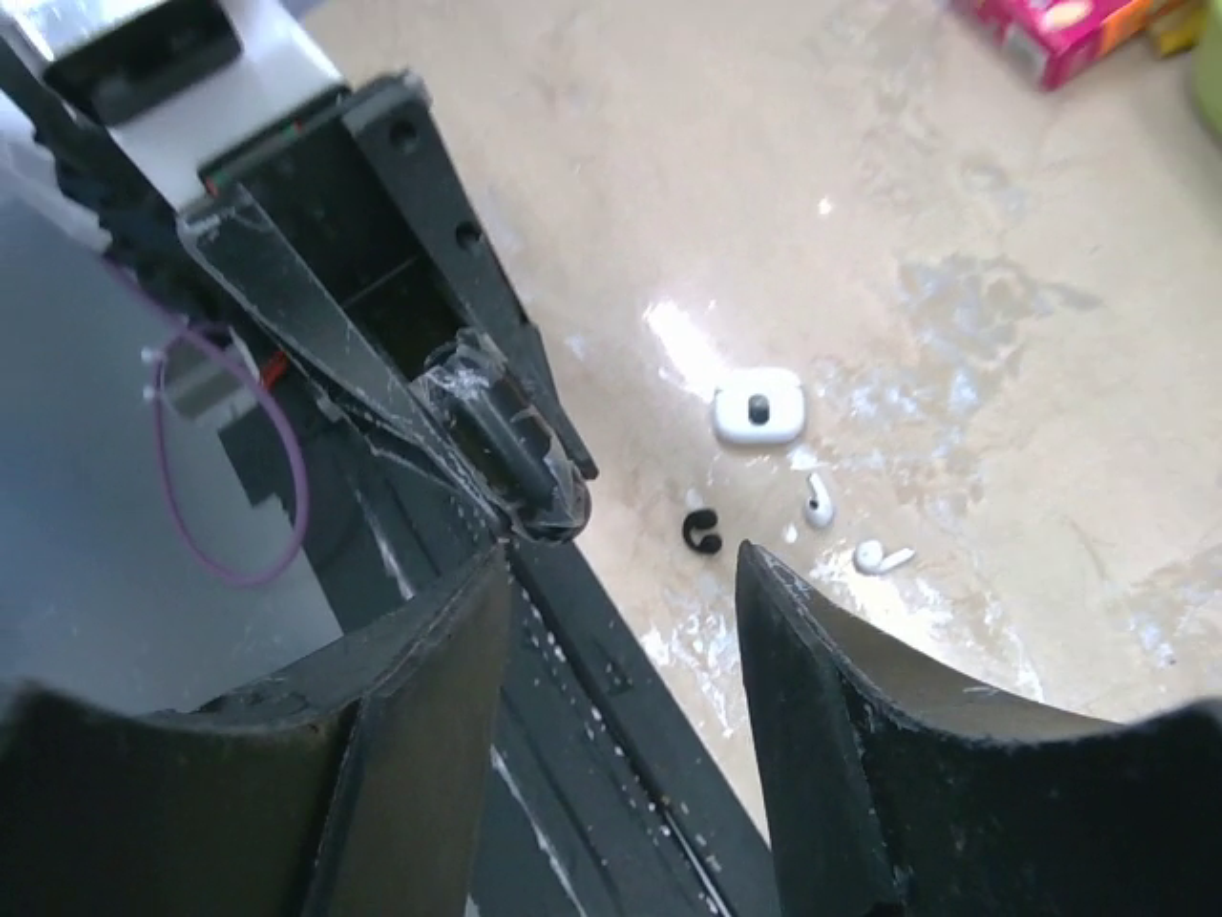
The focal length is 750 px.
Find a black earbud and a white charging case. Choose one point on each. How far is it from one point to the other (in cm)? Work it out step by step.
Black earbud: at (697, 520), depth ≈ 43.7 cm
White charging case: at (757, 402), depth ≈ 43.3 cm
Offset in the image plane ≈ 7.6 cm
Depth offset = 43.7 − 43.3 = 0.4 cm
Straight-line distance = √(offset in the image plane² + depth offset²) = √(7.6² + 0.4²) = 7.6 cm
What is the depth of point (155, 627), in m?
0.483
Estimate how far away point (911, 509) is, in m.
0.425
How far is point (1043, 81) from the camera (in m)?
0.473
